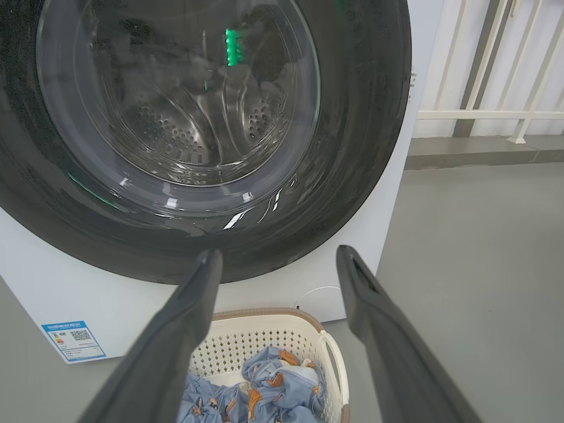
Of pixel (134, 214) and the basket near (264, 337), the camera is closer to pixel (134, 214).
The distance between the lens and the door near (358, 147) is 342 mm.
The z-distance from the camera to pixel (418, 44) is 327 mm.
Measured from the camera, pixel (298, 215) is 382 mm away.
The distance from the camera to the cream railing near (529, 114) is 1343 mm.
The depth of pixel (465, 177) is 1214 mm.
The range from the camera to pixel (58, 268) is 388 mm.
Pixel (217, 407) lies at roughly 421 mm from the camera.
